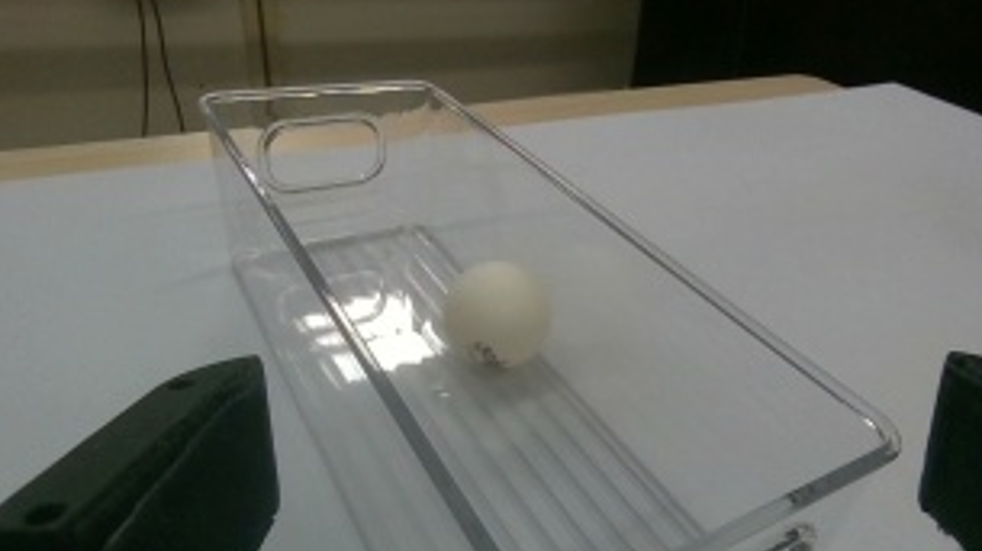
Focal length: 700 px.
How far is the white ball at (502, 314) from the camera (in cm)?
25.1
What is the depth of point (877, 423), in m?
0.16
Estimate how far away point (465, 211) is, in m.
0.31
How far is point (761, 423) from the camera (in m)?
0.19
